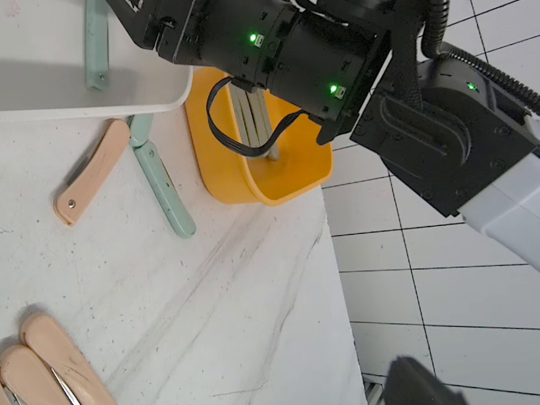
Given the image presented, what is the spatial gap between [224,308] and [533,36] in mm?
565

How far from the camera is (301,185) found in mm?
529

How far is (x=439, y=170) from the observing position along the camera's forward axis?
245 millimetres

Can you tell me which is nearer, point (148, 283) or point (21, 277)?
point (21, 277)

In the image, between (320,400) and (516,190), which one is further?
(320,400)

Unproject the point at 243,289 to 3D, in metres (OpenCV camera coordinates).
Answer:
(-0.033, 0.088, 0.484)

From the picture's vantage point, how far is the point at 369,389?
81.0 cm

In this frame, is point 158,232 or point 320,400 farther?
point 320,400

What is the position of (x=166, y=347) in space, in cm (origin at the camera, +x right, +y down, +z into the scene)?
(-9.1, 11.6, 36.6)

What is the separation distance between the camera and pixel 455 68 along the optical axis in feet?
0.79

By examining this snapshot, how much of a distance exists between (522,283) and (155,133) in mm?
578

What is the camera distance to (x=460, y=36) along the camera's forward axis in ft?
2.29

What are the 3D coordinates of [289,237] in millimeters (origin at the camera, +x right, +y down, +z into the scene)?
(21, 42, 605)

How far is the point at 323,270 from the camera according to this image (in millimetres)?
688

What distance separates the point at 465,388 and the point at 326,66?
65.7 centimetres

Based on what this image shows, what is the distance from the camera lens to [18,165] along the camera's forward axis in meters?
0.25

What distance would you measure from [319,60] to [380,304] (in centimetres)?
62.5

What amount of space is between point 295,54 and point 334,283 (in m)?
0.52

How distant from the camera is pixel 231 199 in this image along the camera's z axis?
44.3 cm

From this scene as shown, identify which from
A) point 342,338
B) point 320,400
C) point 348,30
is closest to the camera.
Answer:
point 348,30

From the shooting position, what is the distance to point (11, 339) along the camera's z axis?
0.795 feet

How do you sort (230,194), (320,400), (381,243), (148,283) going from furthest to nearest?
(381,243) → (320,400) → (230,194) → (148,283)

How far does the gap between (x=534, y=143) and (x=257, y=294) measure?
13.14 inches
